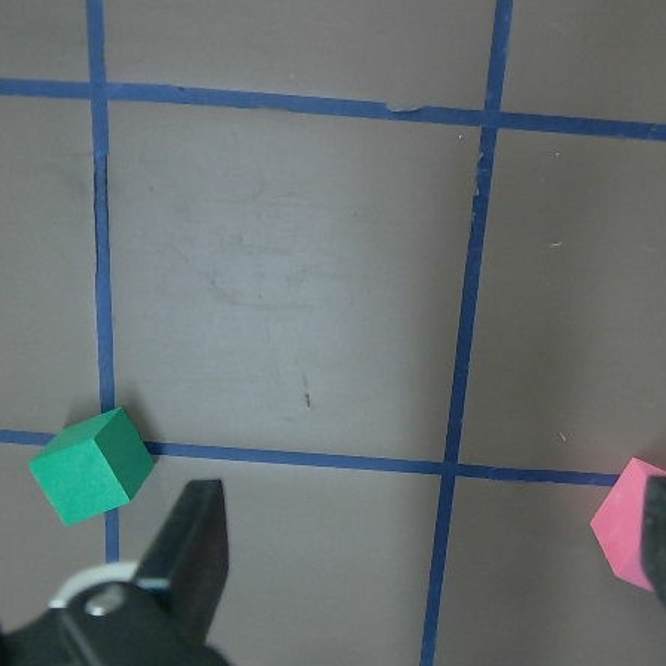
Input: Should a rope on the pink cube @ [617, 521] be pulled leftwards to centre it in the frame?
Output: yes
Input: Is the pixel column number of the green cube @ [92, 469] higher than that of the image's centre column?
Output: no
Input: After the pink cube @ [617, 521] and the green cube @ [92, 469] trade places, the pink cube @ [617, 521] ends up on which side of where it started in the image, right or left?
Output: left
